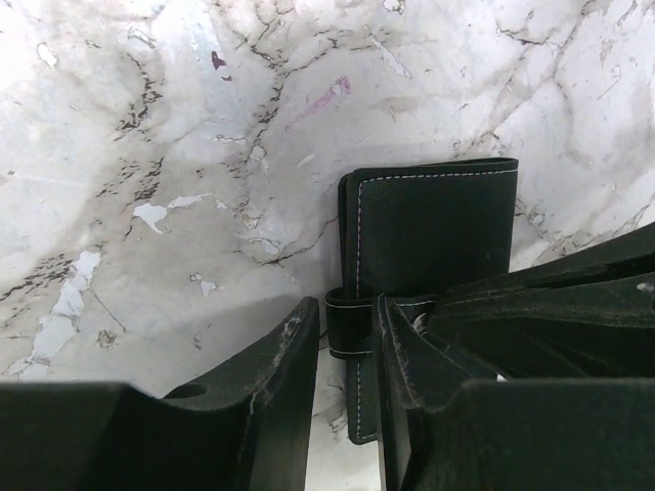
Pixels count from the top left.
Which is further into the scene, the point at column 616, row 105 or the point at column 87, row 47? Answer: The point at column 616, row 105 is further.
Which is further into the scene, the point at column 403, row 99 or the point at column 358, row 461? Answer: The point at column 358, row 461 is further.
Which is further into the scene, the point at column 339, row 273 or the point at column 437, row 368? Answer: The point at column 339, row 273 is further.
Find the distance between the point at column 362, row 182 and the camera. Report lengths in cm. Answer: The point at column 362, row 182 sits about 14.2 centimetres away.
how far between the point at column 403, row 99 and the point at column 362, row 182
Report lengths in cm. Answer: They're about 3.7 centimetres apart.
